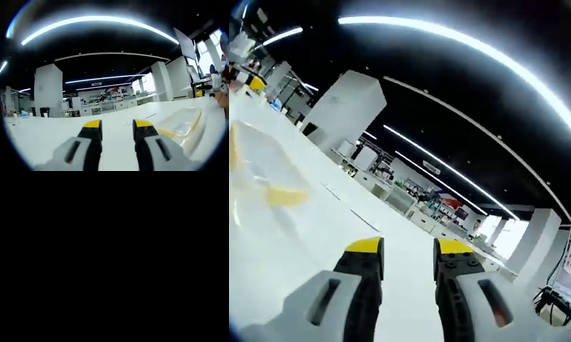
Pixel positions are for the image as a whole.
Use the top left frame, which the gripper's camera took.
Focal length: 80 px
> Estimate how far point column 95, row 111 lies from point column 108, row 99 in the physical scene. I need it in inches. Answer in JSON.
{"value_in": 107.8}
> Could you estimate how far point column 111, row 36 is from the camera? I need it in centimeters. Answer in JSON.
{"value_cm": 201.0}
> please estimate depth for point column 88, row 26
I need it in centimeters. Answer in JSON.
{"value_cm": 143.9}
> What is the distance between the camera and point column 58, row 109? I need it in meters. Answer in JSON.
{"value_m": 1.340}
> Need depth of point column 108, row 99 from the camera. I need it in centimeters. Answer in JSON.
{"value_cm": 510.6}
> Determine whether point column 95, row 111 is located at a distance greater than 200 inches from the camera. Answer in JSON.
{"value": false}
